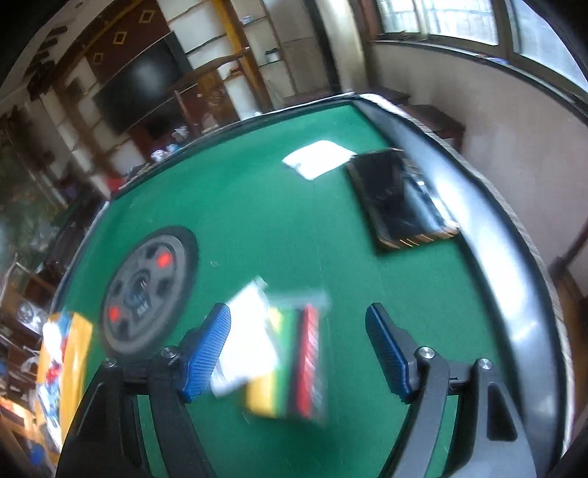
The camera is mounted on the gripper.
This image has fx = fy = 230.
The dark tablet-like slab near x=397, y=199 appears at a camera distance of 0.211 m.
The white paper near x=318, y=158 is at a depth of 0.307 m.
The actual distance between the dark tablet-like slab near x=397, y=199 and the spot at pixel x=354, y=172 is close to 0.068 m.
The scene depth at the spot at pixel x=354, y=172 is 0.255 m.
Looking through the camera, the spot at pixel x=243, y=305 is about 0.198 m away.
The distance from the spot at pixel x=437, y=310 to the white paper near x=318, y=158 is 0.252 m.
The depth of the spot at pixel x=446, y=221 is 0.177 m.
